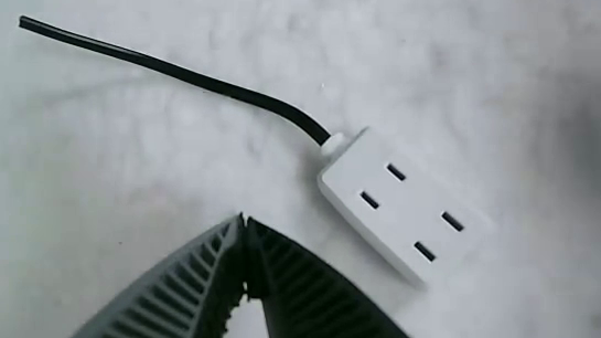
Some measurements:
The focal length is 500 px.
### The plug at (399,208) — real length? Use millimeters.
Approximately 47 mm.

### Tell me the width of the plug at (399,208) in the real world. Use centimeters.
Approximately 2.7 cm.

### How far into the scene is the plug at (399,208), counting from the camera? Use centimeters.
Approximately 15.0 cm.

